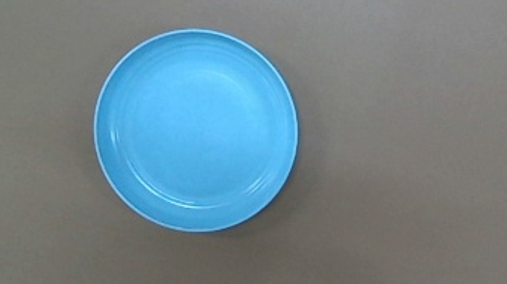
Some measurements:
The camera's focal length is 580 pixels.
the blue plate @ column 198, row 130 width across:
20.0 cm
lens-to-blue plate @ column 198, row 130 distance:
58.0 cm
